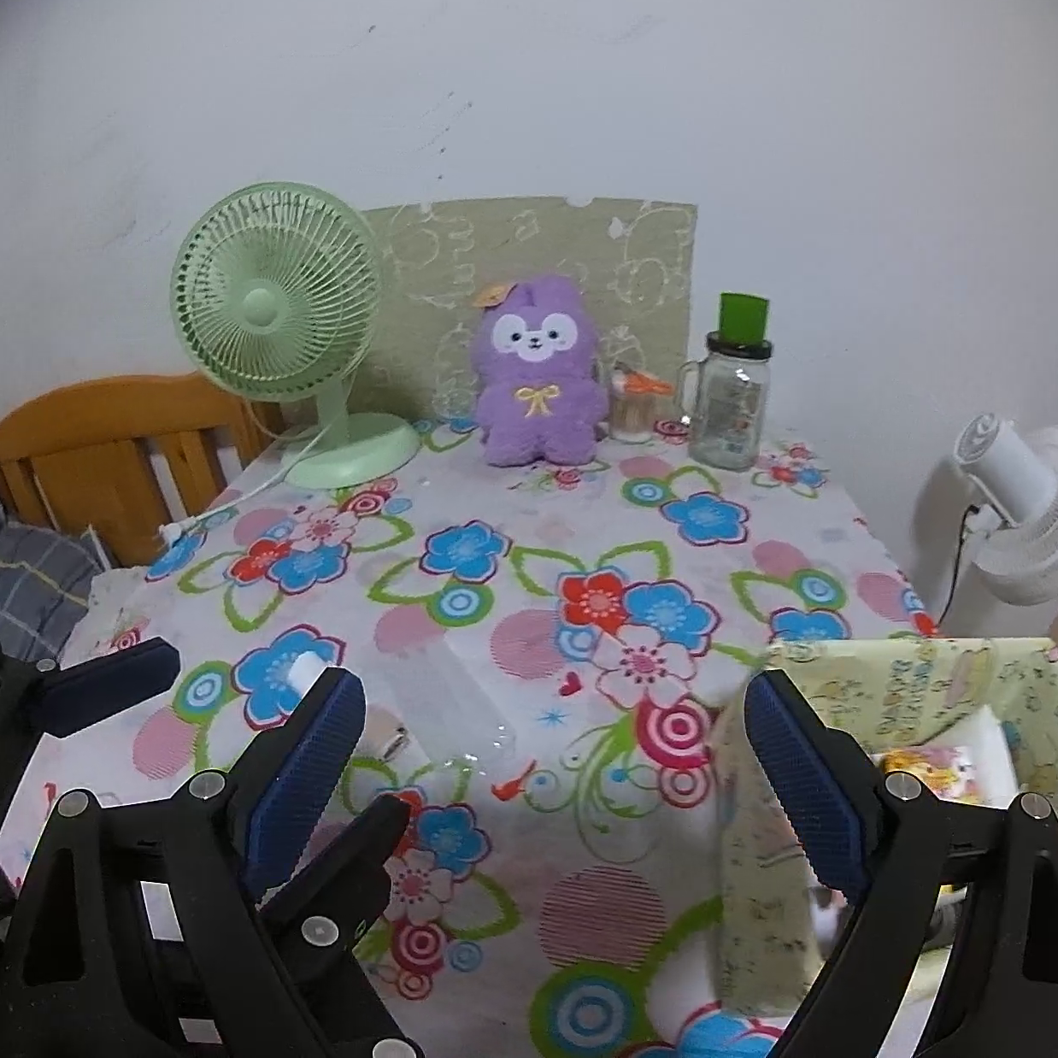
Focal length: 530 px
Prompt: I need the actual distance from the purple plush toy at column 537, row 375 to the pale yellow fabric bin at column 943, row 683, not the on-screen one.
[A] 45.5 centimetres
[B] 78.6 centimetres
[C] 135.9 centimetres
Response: [A]

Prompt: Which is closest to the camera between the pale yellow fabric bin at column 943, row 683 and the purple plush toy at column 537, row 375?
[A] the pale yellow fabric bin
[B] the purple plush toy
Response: [A]

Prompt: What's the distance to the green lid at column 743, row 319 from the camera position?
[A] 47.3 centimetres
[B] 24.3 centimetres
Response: [A]

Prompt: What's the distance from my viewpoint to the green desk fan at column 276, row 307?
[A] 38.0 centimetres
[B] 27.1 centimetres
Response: [A]

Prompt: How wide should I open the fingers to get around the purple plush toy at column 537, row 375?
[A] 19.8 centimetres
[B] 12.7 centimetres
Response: [B]

